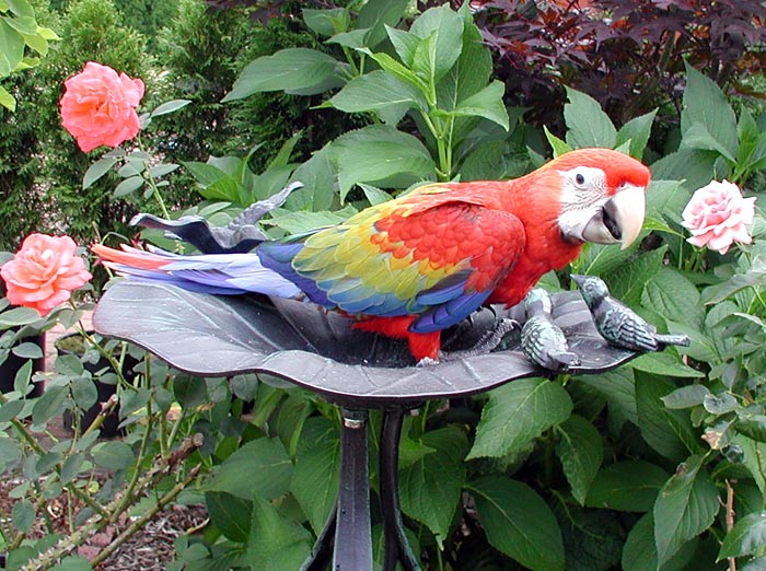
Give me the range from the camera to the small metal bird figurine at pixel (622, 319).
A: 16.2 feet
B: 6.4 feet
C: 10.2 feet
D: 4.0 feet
D
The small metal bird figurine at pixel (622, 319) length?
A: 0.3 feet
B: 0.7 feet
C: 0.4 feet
C
